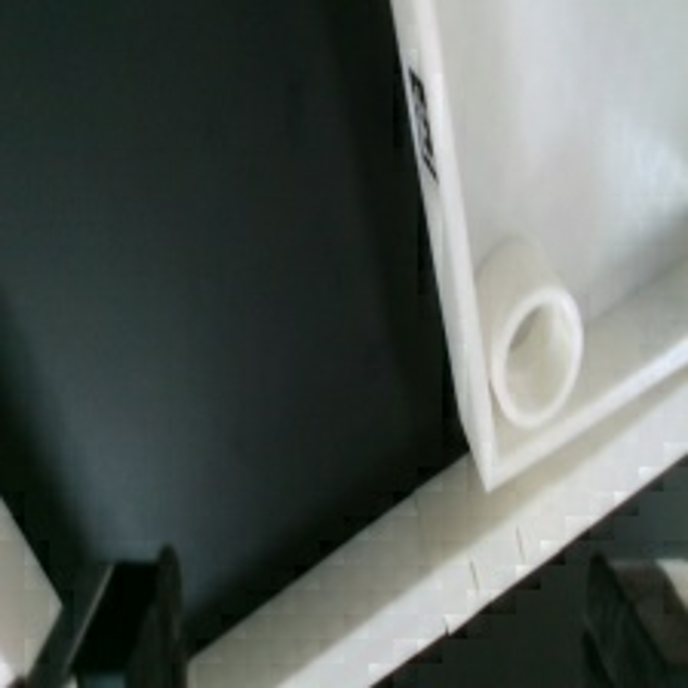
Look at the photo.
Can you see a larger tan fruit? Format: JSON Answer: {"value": false}
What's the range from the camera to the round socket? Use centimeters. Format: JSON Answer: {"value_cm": 18.5}
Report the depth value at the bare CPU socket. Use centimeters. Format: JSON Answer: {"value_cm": null}
